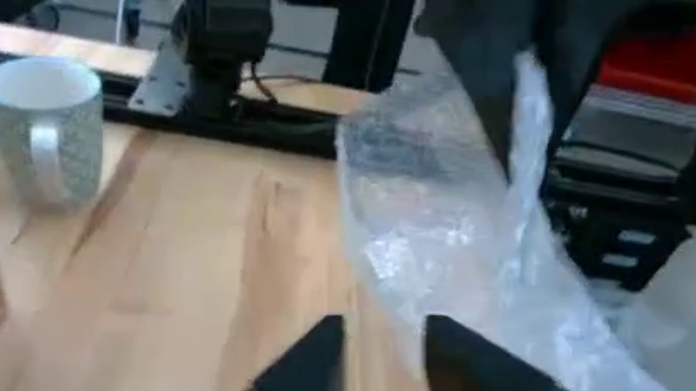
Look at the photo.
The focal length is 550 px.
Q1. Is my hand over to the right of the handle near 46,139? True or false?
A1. true

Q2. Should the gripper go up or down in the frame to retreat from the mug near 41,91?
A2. down

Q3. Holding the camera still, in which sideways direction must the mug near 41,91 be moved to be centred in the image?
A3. right

